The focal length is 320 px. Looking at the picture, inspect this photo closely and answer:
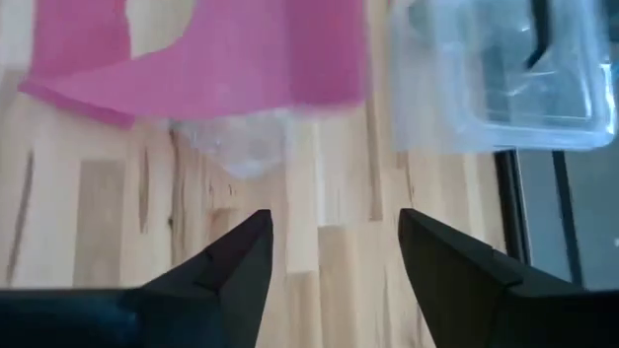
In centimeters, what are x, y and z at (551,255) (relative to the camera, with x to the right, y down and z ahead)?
(35.4, 12.0, 46.3)

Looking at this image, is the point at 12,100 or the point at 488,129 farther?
the point at 12,100

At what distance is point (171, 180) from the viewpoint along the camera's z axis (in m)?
0.361

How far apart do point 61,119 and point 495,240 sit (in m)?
0.563

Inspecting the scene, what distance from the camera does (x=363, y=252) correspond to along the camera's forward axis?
0.399 metres

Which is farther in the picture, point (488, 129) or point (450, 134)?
point (450, 134)

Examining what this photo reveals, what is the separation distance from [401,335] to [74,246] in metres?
0.386

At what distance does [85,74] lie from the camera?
358 millimetres

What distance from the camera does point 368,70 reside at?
0.441 meters

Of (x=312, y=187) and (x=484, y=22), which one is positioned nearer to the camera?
(x=484, y=22)

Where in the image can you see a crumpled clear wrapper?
(240, 145)

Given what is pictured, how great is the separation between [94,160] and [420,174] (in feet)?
1.304

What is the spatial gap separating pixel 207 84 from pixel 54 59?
16.8 cm

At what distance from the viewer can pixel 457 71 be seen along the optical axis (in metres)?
0.285

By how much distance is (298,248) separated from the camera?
382 millimetres

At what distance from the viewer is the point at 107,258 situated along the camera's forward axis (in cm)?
33.4

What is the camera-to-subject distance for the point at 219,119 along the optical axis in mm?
385

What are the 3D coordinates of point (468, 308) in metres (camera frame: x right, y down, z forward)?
(0.034, 0.029, 0.069)
